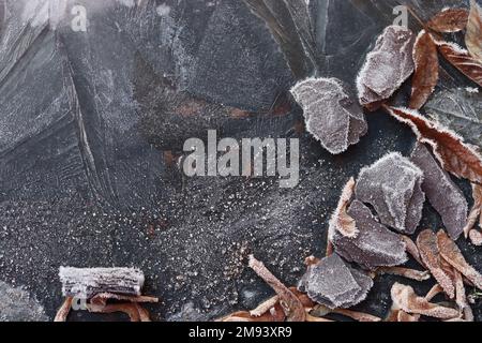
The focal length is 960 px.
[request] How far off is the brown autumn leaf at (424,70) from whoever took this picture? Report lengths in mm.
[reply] 575 millimetres.
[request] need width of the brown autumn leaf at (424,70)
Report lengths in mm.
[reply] 14 millimetres.
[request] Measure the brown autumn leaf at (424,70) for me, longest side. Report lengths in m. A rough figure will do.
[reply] 0.05 metres.
